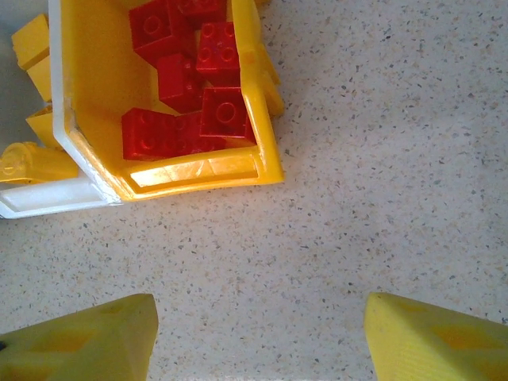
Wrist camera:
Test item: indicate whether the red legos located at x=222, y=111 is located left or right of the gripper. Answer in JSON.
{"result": "left"}
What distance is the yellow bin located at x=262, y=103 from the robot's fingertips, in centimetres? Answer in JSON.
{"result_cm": 10.2}
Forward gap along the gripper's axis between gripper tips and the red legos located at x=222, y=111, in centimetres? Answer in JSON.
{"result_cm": 13.0}
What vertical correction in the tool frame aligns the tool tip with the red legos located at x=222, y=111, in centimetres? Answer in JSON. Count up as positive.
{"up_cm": 3.2}
